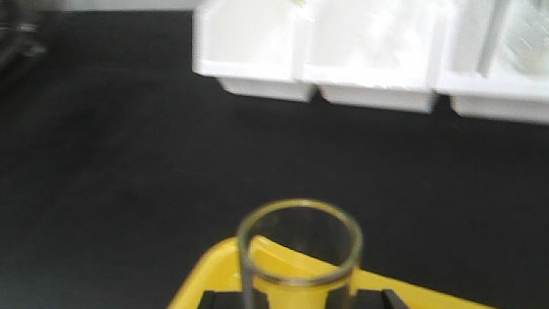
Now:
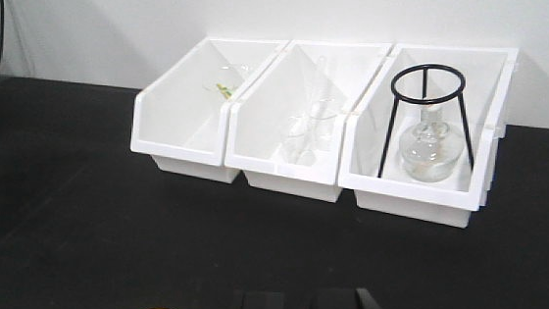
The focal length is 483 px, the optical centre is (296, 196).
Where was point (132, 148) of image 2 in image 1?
[199, 71]
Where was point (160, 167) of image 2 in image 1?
[228, 90]
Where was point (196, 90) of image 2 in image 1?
[260, 0]
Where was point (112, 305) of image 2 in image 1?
[194, 235]
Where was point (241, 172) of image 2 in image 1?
[316, 87]
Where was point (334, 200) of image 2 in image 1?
[428, 111]
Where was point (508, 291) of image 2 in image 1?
out of view
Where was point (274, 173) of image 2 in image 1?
[355, 82]
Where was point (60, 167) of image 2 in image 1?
[129, 99]
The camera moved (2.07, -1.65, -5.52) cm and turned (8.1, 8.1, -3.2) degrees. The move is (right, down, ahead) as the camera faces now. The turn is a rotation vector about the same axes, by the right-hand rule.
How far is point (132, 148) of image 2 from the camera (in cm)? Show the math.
Same point in image 1: (199, 71)
Lens distortion: small
Corrected for the turn = (199, 71) rotated by (-8.1, -8.1, 3.2) degrees = (135, 131)
Shift in y = 131 − 148 = -17 px
Pixels from centre = 131 − 196 = -65 px
Depth = (focal length × move down − pixels from centre × move ahead) ÷ shift = (483 × (-1.65) − (-65) × (-5.52)) ÷ (-17) = (-796.95 − 358.8) ÷ (-17) = -1155.75 ÷ (-17) = 68.0 cm
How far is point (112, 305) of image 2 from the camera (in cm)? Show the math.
Same point in image 1: (194, 235)
Lens distortion: small
Corrected for the turn = (194, 235) rotated by (-8.1, -8.1, 3.2) degrees = (113, 300)
Shift in y = 300 − 305 = -5 px, too small to triangulate
Estimated depth ≈ 55.0 cm
